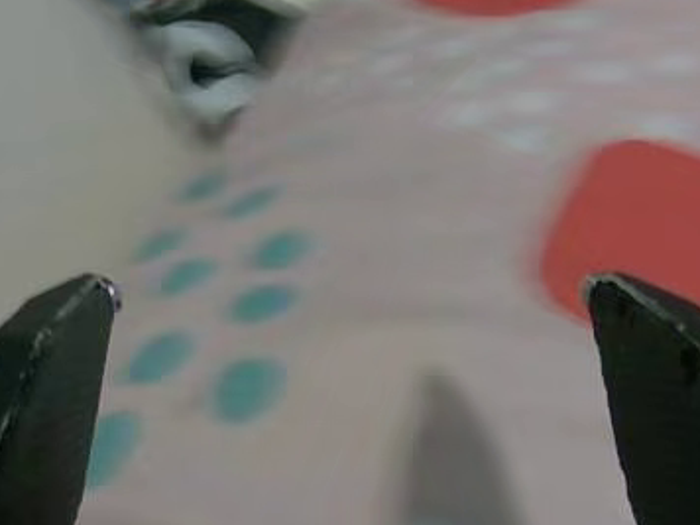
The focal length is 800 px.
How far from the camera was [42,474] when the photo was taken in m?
0.082

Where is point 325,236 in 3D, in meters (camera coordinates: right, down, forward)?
(-0.006, -0.006, 0.175)

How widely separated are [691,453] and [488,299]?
83mm

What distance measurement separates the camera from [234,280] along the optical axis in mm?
179

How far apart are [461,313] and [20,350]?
0.103 metres

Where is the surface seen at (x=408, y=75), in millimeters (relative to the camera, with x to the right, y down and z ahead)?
(15, -49, 211)

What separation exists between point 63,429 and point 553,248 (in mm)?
117

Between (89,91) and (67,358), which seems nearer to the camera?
(67,358)

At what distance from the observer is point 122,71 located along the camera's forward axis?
0.413 metres

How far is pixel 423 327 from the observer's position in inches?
6.47

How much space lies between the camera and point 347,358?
0.159 metres

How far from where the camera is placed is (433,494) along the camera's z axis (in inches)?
5.95

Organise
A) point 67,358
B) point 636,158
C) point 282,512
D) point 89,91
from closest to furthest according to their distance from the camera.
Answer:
point 67,358, point 282,512, point 636,158, point 89,91

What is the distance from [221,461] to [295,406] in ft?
0.055

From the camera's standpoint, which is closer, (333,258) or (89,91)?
(333,258)

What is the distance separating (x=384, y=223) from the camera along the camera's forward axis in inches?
6.89

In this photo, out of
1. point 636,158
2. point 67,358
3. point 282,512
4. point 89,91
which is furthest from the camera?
point 89,91

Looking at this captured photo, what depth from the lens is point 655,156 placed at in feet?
0.640

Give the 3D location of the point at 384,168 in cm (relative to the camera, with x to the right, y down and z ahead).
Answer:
(0.8, -2.2, 18.5)

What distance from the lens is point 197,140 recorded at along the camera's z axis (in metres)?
0.386

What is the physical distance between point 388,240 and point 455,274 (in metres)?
0.016

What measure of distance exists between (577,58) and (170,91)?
9.98 inches

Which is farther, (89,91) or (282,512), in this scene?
(89,91)
